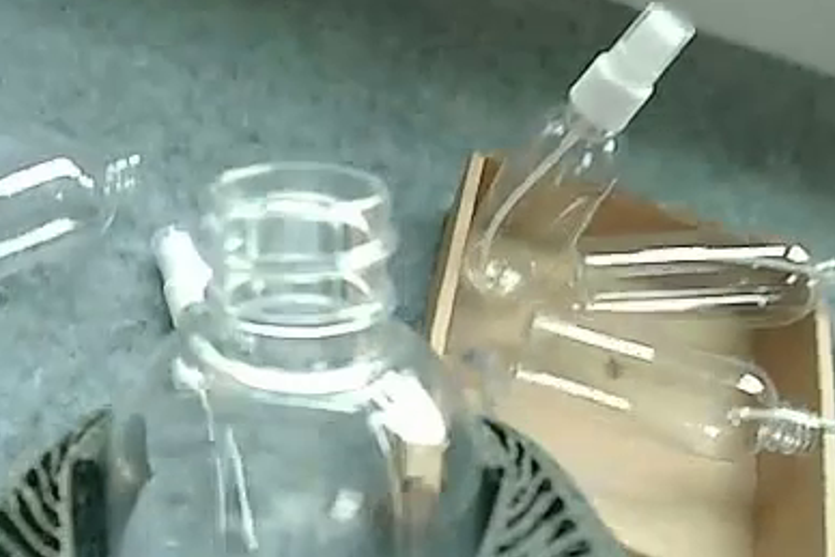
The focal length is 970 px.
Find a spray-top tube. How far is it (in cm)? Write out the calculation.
Pixel: (612, 89)
Edge pixels: (588, 119), (676, 13)
Size in pixels = √((676 - 588)² + (119 - 13)²) = 138 px
True size ≈ 4.5 cm
Distance from the camera = focal length · true size / size in pixels = 970 · 4.5 / 138 = 31.6 cm
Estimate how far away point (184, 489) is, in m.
0.11
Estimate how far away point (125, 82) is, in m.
0.42
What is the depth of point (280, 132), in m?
0.42
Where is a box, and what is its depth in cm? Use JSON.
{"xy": [737, 540], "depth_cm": 35.7}
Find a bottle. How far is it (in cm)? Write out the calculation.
Pixel: (295, 478)
Edge pixels: (108, 465), (478, 465)
Size in pixels = 478 - 108 = 370 px
True size ≈ 4.3 cm
Distance from the camera = focal length · true size / size in pixels = 970 · 4.3 / 370 = 11.3 cm
